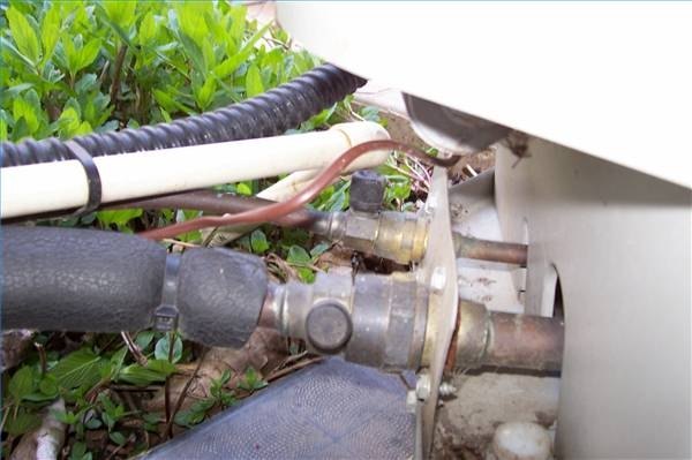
Operator: What depth does the camera see the black cable tie at (168, 296) at in centimetres? Answer in JSON.
Robot: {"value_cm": 35.1}
Operator: Quick check: width of the black cable tie at (168, 296) in centimetres? Answer in JSON.
Robot: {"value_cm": 0.5}
Operator: How much is the width of the twig at (182, 398) in centimetres? Answer in JSON.
Robot: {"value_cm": 0.3}
